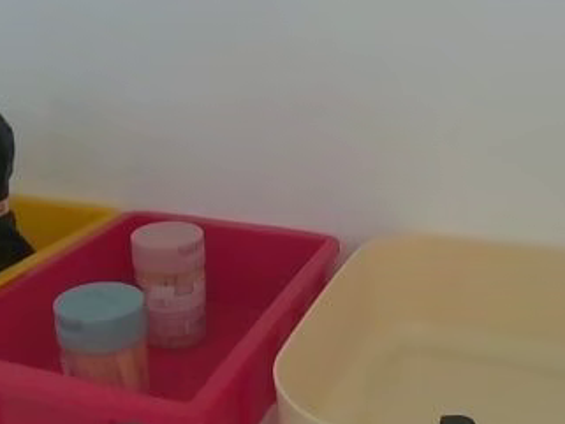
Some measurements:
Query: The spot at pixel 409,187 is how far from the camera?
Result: The spot at pixel 409,187 sits about 49.0 cm away.
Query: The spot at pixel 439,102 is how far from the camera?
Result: The spot at pixel 439,102 sits about 46.6 cm away.
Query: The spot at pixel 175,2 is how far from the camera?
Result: The spot at pixel 175,2 sits about 50.2 cm away.
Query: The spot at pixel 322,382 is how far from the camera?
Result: The spot at pixel 322,382 sits about 40.4 cm away.
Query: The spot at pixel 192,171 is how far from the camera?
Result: The spot at pixel 192,171 sits about 54.0 cm away.
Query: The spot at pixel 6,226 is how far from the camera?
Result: The spot at pixel 6,226 sits about 49.9 cm away.
